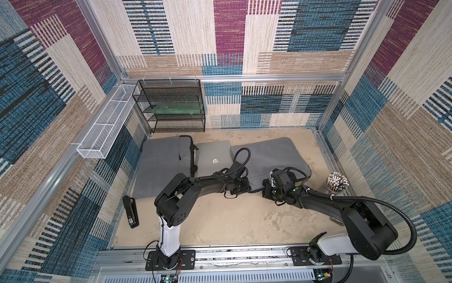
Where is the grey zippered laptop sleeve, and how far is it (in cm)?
(179, 153), 107.5 cm
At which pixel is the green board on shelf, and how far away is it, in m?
(176, 108), 0.955 m
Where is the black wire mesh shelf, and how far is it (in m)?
(176, 108), 0.955 m
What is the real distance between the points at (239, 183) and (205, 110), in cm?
55.9
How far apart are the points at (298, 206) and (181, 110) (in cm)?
71.6
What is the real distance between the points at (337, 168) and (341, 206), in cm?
69.7
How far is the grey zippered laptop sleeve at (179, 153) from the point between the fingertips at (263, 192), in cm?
53.4
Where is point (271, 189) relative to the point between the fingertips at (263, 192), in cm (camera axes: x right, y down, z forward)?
1.8, -3.9, -9.5
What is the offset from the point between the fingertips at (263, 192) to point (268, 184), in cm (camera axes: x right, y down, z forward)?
0.5, -5.9, -9.2
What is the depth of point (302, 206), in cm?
63.3
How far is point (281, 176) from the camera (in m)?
0.715
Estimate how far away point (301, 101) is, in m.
1.115
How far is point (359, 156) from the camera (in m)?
0.906
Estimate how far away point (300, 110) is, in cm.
116.6
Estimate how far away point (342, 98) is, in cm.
102.7
